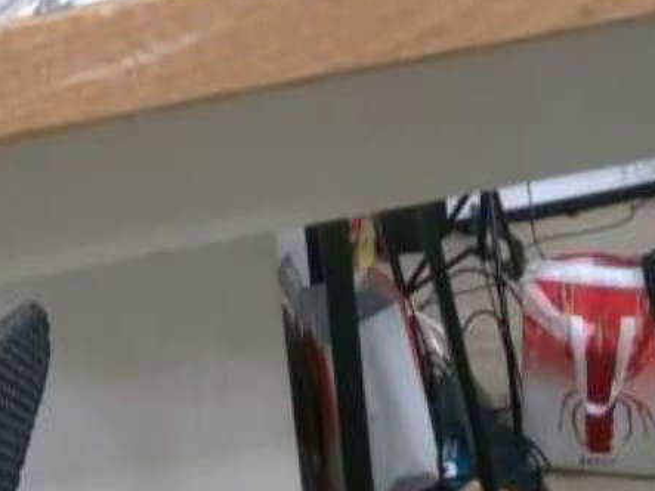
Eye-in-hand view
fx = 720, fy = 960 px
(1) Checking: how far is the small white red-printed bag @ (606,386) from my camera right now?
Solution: 137.9 centimetres
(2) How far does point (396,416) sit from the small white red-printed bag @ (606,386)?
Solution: 46.2 centimetres
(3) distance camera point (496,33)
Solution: 18.1 centimetres
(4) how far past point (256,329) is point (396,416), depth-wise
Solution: 27.9 centimetres
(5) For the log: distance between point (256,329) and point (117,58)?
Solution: 72.4 centimetres
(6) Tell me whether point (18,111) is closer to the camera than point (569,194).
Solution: yep
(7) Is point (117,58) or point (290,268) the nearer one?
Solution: point (117,58)
